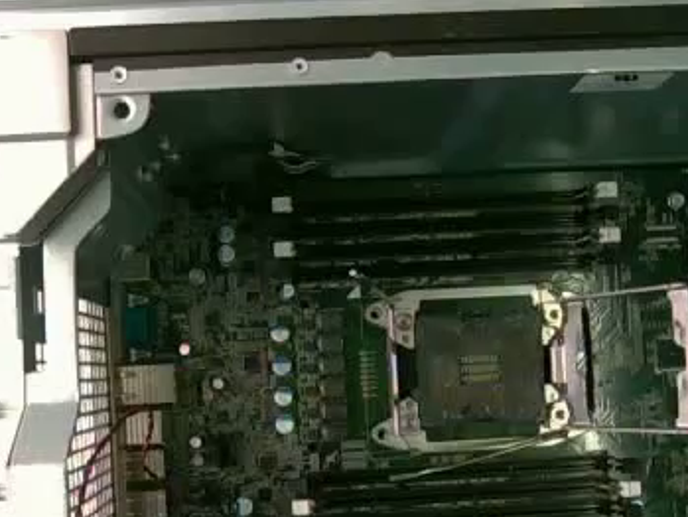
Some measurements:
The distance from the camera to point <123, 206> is 25.1 cm.
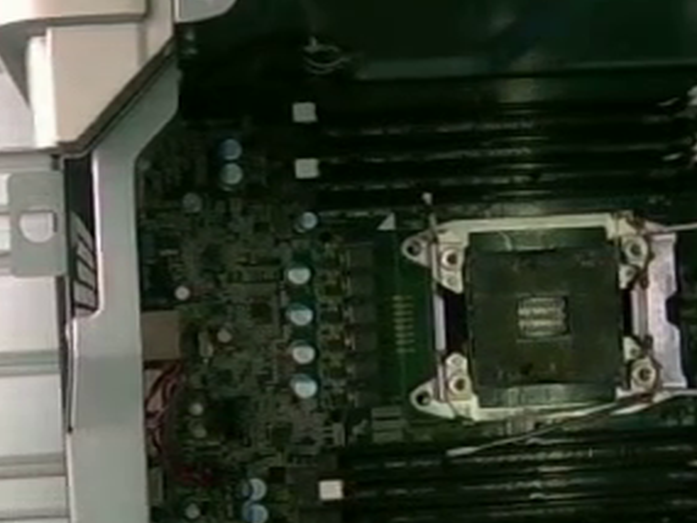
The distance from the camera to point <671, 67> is 38.9 cm.
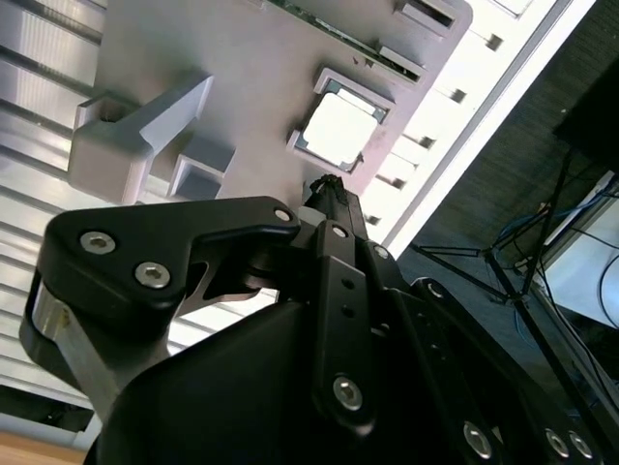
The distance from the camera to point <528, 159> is 118.4 cm.
